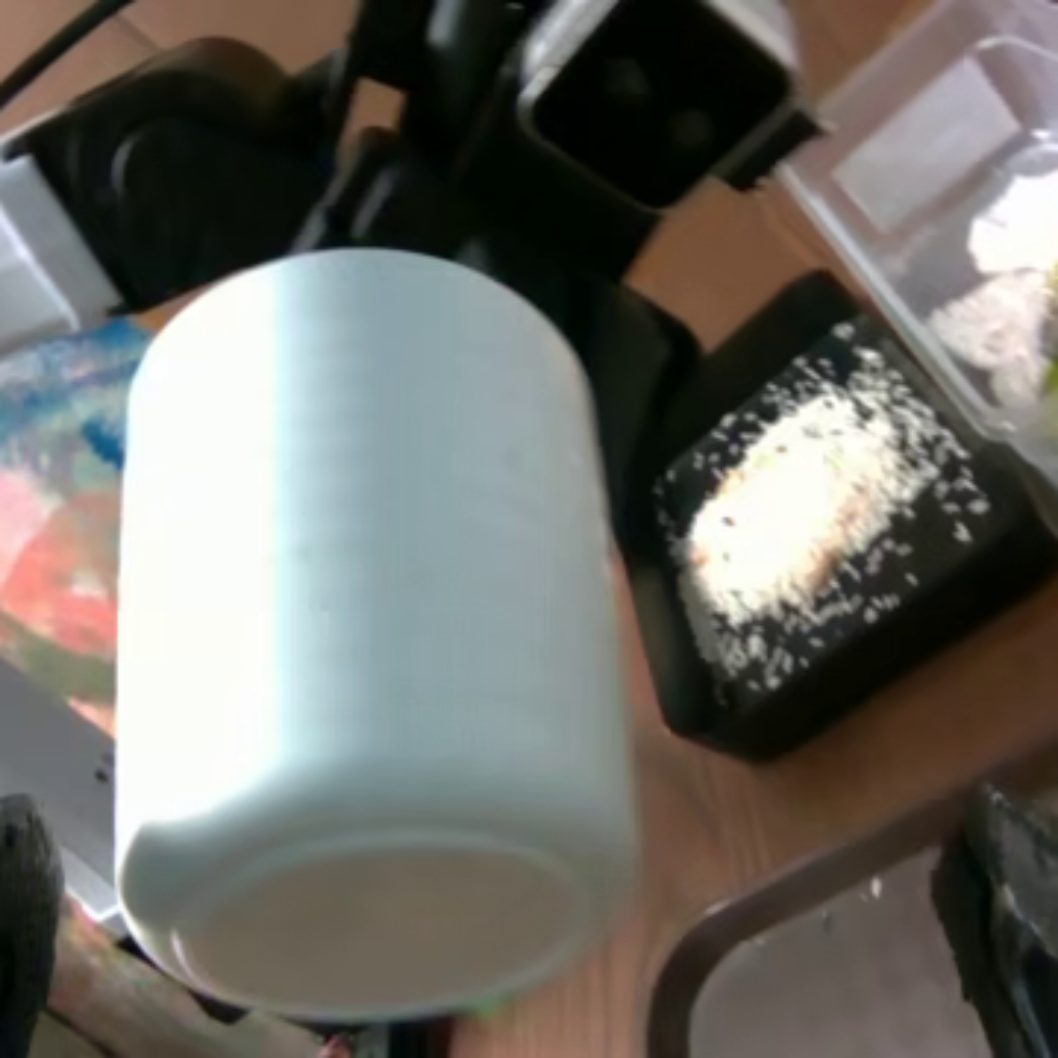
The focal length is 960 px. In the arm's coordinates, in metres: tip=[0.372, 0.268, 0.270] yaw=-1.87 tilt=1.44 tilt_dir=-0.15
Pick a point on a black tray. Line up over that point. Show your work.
Black tray: at (968, 553)
Going straight down, the gripper lands at: (482, 874)
Offset right in the image ≈ 0.022 m
Offset up in the image ≈ 0.244 m
Image right, in the arm's axes = (cos(yaw), sin(yaw)) = (cos(-1.87), sin(-1.87)) = (-0.295, -0.956)
Image up, in the arm's axes = (-sin(yaw), cos(yaw)) = (0.956, -0.295)
Move = offset right · image right + offset up · image up = 0.022 · (-0.295, -0.956) + 0.244 · (0.956, -0.295) = (0.227, -0.093) m
Goal = tip + move = (0.372, 0.268) + (0.227, -0.093) = (0.599, 0.175) m
Length of the move = √(0.227² + (-0.093)²) = 0.245 m
Already lined up (within 0.02 m)? 0.245 ≥ 0.02, so no
